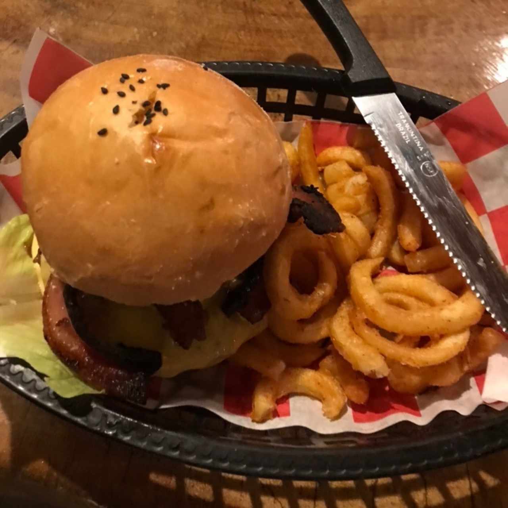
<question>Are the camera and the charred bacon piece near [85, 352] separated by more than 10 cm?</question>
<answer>Yep.</answer>
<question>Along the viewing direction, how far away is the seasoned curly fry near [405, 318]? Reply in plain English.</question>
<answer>Somewhere near 35.0 cm.</answer>
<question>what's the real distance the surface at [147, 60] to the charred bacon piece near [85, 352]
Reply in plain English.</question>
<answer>Looks like 11.5 cm.</answer>
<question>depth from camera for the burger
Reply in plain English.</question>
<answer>About 30.5 cm from the camera.</answer>
